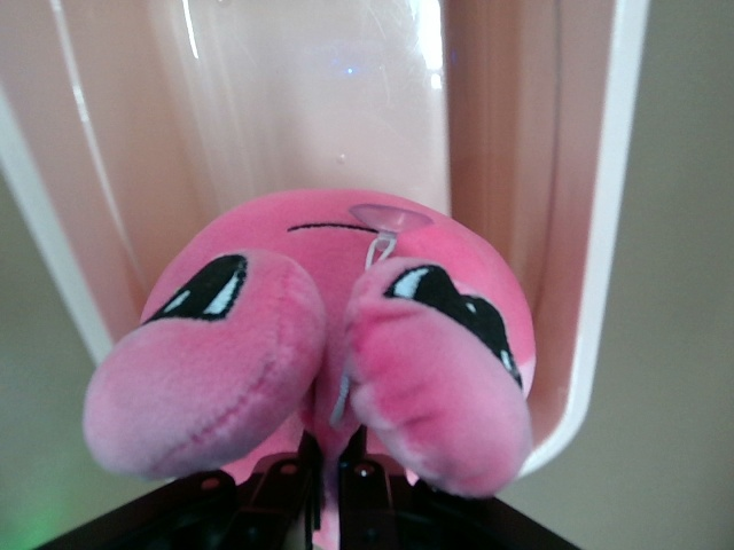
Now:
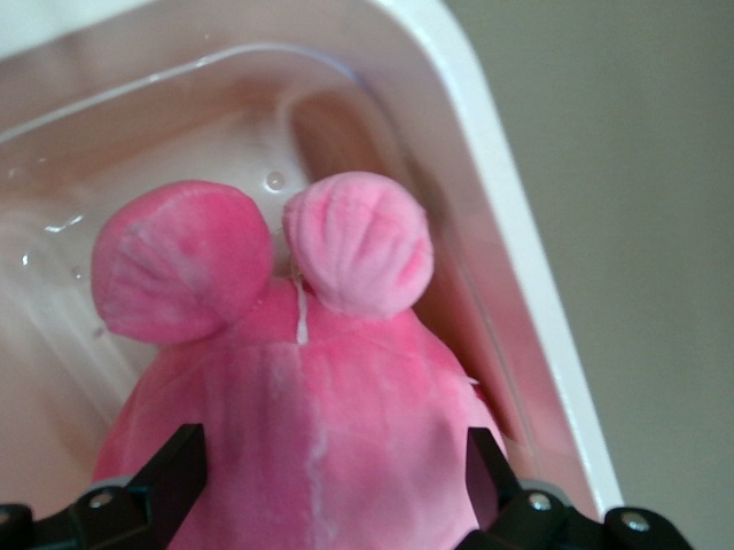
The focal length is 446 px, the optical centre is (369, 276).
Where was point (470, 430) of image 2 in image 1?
on the gripper
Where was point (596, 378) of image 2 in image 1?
[613, 281]
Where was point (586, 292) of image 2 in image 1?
[641, 197]
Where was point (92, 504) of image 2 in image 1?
on the gripper
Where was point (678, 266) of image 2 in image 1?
out of view
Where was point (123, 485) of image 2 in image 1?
on the gripper
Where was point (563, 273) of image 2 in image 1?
[629, 169]
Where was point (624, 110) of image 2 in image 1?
out of view
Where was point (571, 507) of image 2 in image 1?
on the gripper
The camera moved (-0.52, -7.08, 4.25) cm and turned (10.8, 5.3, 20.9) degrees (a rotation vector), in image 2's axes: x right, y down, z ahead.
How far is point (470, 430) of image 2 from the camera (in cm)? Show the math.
Match in image 1: it moves with the camera, so can't triangulate
Depth by eye ~ 14.2 cm
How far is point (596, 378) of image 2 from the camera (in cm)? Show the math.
Match in image 1: (613, 281)
Lens distortion: small
Without the rotation = (613, 281) rotated by (-10.8, -5.3, -20.9) degrees = (564, 285)
Parallax in y = 285 - 378 = -93 px
Pixels from centre = 285 - 276 = 9 px
Depth = (focal length * move down - pixels from centre * move ahead) / parallax = (446 * (-7.08) - 9 * 4.25) / (-93) = (-3157.68 - 38.25) / (-93) = -3195.93 / (-93) = 34.4 cm
